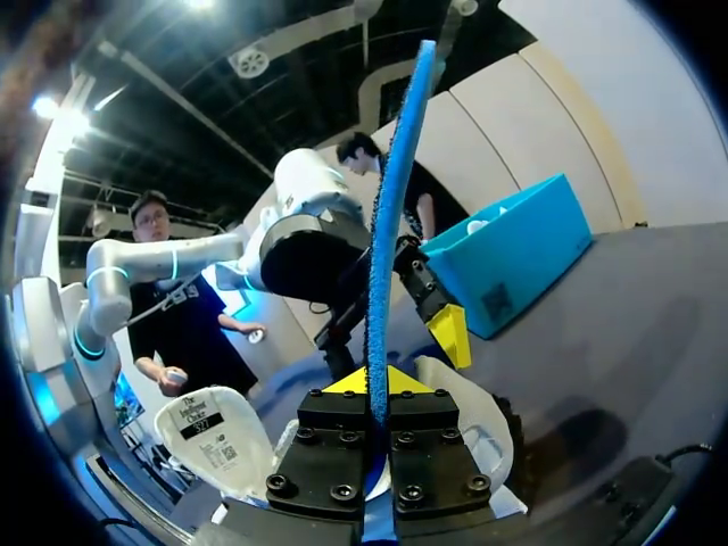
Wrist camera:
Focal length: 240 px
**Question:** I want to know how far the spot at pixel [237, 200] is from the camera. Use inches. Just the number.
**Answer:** 206.8

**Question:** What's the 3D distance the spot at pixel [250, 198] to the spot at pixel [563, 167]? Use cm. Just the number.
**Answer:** 656.1

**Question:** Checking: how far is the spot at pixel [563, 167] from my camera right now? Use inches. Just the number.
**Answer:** 53.3

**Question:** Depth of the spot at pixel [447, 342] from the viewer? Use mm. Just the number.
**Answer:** 135

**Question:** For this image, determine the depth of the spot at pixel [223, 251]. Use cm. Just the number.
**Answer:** 57.6

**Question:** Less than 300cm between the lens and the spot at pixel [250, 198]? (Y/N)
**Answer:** N

